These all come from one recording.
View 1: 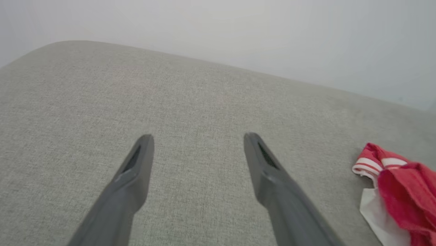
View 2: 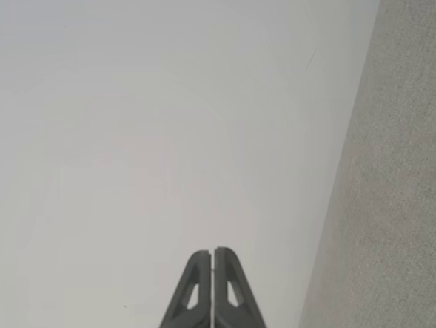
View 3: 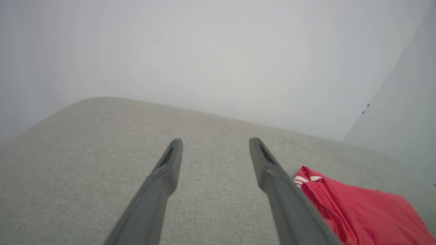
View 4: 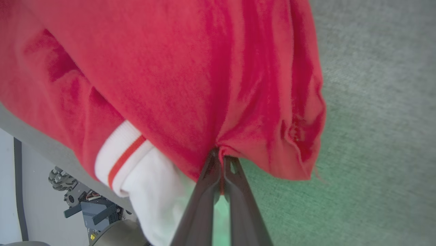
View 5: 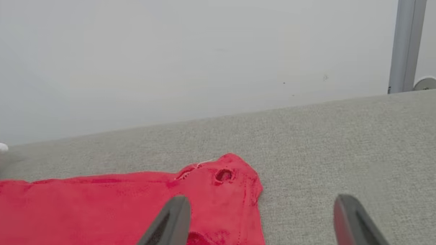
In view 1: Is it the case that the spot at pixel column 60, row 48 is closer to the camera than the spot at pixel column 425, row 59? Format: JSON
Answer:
{"estimate": true}
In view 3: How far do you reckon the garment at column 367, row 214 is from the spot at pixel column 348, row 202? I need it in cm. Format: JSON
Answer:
{"estimate_cm": 2.3}
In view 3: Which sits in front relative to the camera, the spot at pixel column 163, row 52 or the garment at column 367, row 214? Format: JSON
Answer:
{"estimate": "garment at column 367, row 214"}
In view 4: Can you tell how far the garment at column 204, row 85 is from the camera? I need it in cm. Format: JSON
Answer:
{"estimate_cm": 8.6}
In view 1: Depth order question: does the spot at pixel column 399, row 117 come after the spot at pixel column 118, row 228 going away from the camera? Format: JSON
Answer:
{"estimate": true}
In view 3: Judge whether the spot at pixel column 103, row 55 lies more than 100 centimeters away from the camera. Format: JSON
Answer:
{"estimate": false}
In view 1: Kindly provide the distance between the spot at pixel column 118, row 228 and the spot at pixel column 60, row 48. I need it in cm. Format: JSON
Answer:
{"estimate_cm": 45.0}
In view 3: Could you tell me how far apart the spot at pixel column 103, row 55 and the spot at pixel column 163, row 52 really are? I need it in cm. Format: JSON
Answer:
{"estimate_cm": 20.5}
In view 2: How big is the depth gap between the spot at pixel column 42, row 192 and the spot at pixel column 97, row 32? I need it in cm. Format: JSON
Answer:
{"estimate_cm": 8.8}
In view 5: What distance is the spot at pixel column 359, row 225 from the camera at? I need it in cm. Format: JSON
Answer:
{"estimate_cm": 8.5}
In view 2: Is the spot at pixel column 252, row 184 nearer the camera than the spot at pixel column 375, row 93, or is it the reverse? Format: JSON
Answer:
{"estimate": "spot at pixel column 375, row 93"}
